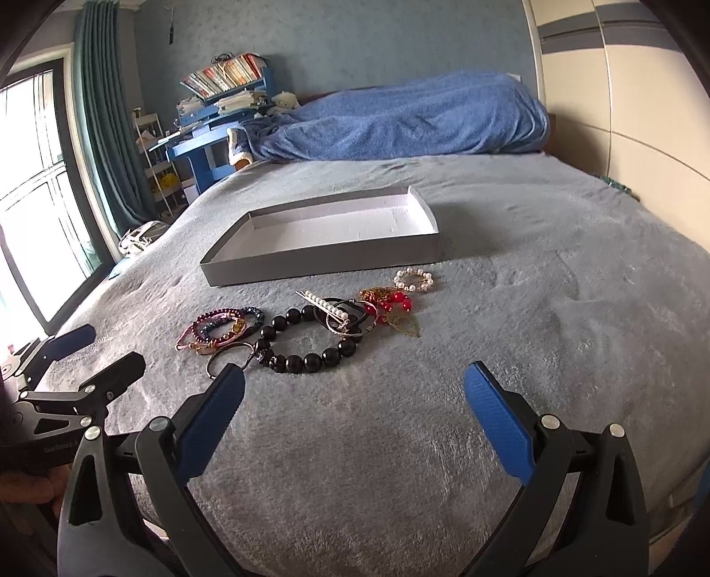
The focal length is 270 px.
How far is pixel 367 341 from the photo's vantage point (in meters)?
0.217

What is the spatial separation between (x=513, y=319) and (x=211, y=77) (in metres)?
2.116

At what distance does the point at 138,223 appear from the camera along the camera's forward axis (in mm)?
1505

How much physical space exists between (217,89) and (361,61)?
98.8 centimetres

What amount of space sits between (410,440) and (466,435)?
0.112 feet

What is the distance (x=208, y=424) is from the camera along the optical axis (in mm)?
76

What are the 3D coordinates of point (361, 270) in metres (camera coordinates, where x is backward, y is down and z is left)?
(-0.304, -0.023, -0.012)

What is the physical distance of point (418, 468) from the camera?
0.128 meters

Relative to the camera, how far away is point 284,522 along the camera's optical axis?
108 mm

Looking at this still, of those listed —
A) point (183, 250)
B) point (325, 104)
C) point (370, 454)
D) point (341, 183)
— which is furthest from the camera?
point (325, 104)

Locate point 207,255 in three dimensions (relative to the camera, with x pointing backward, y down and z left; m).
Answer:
(-0.327, -0.048, 0.191)

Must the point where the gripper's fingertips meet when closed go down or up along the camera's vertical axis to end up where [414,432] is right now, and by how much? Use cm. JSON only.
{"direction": "down", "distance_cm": 4.8}

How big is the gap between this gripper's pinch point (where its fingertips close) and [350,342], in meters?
0.080

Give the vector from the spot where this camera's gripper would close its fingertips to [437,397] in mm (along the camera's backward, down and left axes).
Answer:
(-33, 33, -55)

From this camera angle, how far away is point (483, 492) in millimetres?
106

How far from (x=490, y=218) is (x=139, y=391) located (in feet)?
1.649

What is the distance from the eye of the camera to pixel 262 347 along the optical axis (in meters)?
0.219

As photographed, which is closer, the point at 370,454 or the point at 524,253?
the point at 370,454

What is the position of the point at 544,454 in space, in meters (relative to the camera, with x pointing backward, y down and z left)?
(-0.050, 0.044, -0.052)

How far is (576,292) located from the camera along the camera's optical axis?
0.212 metres

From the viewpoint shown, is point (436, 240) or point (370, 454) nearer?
point (370, 454)

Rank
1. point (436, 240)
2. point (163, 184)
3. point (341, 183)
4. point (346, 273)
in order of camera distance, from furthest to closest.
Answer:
point (163, 184) → point (341, 183) → point (346, 273) → point (436, 240)

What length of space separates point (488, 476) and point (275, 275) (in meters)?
0.285

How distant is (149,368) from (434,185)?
0.589 metres

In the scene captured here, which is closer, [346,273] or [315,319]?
[315,319]

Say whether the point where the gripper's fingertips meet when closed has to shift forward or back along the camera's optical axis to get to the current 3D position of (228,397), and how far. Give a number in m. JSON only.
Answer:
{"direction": "back", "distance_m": 0.035}

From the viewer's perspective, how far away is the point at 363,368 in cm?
19.4
